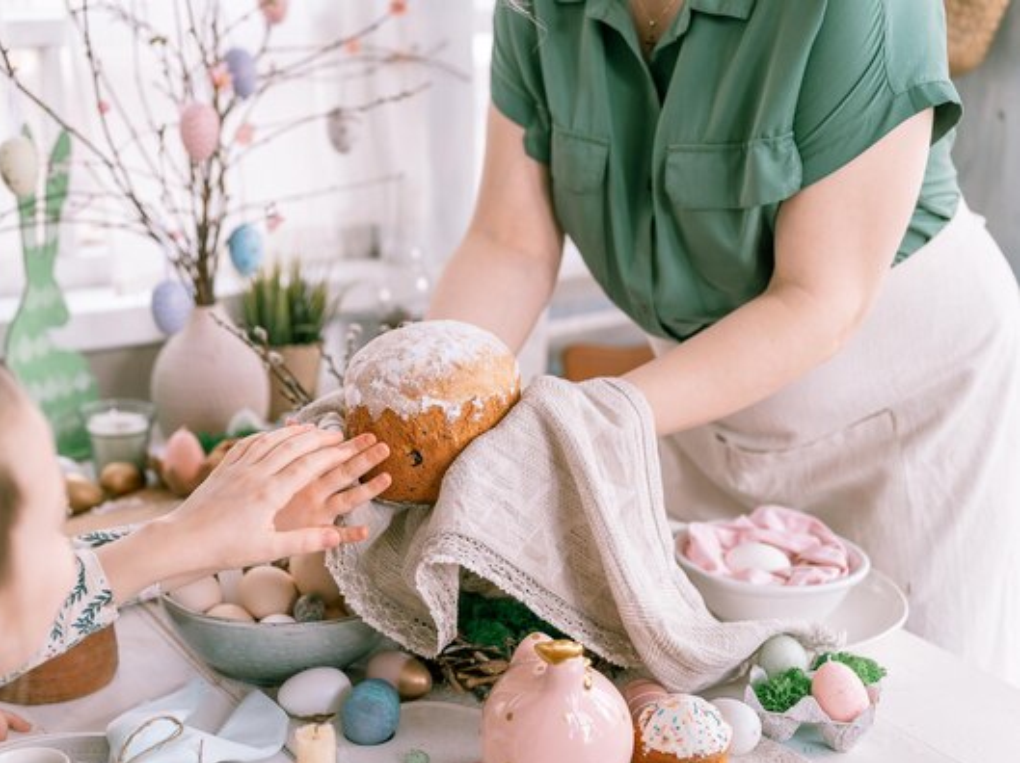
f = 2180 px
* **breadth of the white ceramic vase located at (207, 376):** 0.14 meters.
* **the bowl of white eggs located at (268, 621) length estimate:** 0.19 meters.
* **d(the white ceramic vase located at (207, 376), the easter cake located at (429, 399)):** 0.72 meters.
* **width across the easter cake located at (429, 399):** 0.15 meters.
